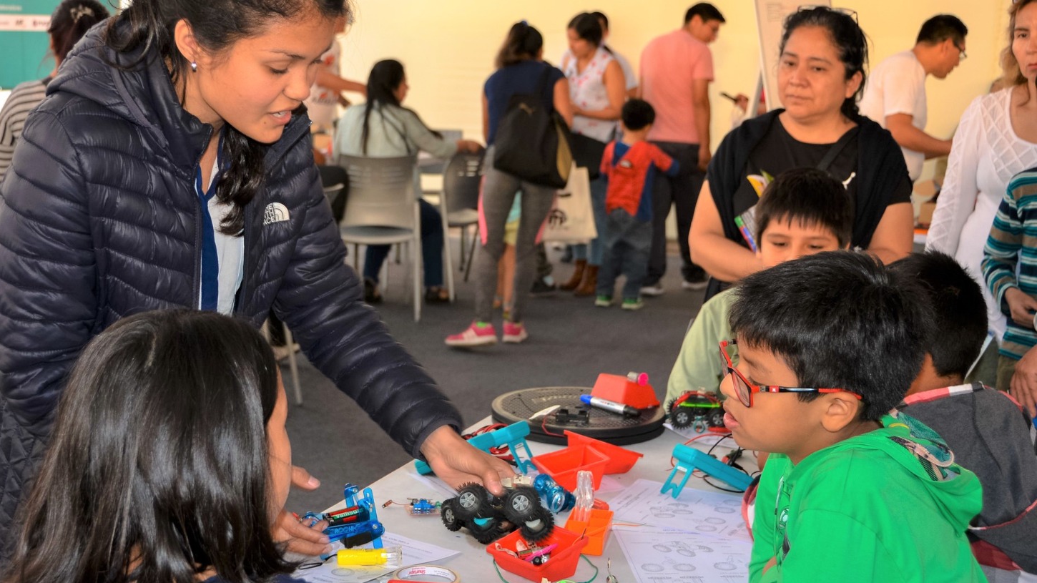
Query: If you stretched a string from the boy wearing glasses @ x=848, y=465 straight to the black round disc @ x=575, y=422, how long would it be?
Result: around 0.86 metres
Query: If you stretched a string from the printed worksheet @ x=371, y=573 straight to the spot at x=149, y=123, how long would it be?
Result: around 0.72 metres
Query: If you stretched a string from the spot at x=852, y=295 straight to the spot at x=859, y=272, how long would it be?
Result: around 0.05 metres
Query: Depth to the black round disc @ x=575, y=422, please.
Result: around 2.83 metres
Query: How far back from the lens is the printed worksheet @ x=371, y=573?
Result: around 2.27 metres
